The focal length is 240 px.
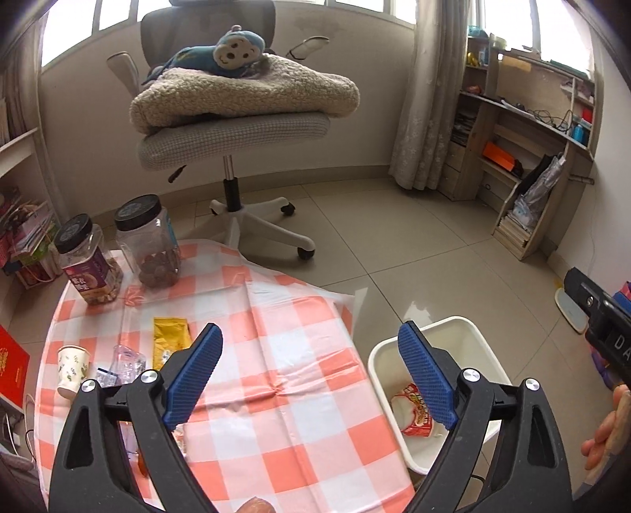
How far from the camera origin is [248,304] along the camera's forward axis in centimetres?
39.5

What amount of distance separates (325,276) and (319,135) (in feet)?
1.521

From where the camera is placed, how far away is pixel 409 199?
51.35 inches

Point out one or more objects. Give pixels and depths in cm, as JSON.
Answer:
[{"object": "checked table", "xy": [300, 355], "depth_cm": 33.1}]

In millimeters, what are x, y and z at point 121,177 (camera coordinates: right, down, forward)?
(-1002, -444, 940)

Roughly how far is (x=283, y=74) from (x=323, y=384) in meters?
0.604

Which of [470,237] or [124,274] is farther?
[470,237]

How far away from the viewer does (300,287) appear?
44.6 cm

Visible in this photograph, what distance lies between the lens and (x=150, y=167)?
38.4cm

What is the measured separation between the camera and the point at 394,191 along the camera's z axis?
137.0 cm

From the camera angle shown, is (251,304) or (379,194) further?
(379,194)

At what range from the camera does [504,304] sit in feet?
2.407

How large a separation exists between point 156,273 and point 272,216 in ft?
2.434

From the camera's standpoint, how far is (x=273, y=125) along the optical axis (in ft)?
1.476

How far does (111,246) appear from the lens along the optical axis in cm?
92.0

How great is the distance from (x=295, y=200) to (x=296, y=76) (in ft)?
2.616

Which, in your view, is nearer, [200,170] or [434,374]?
[434,374]

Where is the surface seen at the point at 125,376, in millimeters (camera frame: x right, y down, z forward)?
(-270, 168, 248)
